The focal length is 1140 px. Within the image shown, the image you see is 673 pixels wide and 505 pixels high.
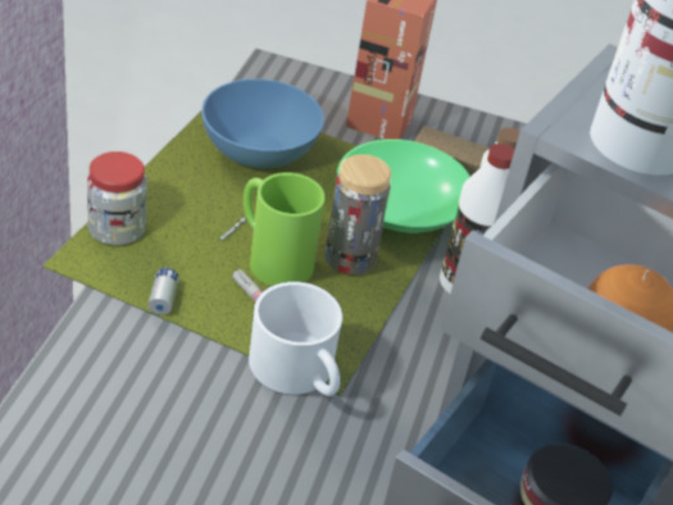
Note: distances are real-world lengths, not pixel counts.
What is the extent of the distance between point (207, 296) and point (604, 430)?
463 millimetres

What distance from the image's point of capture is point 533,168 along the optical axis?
98.4cm

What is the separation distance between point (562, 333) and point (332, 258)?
1.682 ft

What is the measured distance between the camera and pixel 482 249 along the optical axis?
2.835 ft

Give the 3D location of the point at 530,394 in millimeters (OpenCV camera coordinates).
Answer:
(196, 143, 1154)

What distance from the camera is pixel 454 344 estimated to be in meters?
1.295

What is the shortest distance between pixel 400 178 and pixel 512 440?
0.441 meters

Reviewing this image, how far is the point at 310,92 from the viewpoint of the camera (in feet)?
5.349

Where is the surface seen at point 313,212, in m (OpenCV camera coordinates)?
(-0.026, -0.045, 1.258)

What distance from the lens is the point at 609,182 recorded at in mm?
930

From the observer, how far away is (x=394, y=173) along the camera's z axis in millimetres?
1496

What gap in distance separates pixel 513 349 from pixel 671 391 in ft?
0.383

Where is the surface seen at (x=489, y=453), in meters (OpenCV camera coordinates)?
(0.155, 0.204, 1.160)

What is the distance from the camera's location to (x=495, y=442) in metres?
1.171

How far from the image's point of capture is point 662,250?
100.6 centimetres

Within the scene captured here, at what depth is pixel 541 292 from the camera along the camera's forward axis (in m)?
0.853
